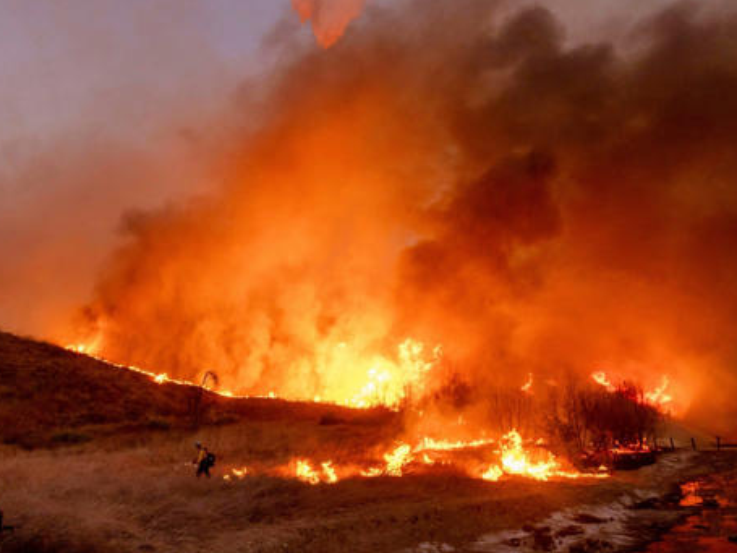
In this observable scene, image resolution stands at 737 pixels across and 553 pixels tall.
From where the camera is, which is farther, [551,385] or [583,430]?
[551,385]

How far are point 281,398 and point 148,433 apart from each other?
27002mm

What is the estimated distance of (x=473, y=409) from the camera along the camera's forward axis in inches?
2547

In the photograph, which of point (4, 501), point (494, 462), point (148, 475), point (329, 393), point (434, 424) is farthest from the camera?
point (329, 393)

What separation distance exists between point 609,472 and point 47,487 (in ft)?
114

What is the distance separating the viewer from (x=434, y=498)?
2526cm

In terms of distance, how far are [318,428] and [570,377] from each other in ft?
127

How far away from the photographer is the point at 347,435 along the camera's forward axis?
47.1 meters

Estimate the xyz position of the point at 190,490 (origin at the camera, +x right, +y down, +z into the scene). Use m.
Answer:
(-6.88, 8.20, 22.39)

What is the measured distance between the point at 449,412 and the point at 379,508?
4163 centimetres

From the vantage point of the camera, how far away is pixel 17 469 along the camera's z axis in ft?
75.1

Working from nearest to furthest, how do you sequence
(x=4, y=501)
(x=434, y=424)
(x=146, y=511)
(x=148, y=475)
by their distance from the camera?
(x=4, y=501) < (x=146, y=511) < (x=148, y=475) < (x=434, y=424)

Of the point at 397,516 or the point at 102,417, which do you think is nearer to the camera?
the point at 397,516

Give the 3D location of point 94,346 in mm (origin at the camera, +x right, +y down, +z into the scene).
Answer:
(-32914, 8548, 67727)

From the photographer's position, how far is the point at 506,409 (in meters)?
63.4

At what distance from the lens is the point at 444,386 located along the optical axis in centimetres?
6916

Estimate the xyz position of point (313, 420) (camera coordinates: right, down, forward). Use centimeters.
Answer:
(-534, 1327, 5526)

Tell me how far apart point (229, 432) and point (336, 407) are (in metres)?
19.5

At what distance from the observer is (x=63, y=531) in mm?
14960

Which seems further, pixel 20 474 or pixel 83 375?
pixel 83 375

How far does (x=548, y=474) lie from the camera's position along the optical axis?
36533 mm

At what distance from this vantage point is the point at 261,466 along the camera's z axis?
3142 centimetres

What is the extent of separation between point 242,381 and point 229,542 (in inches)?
2106
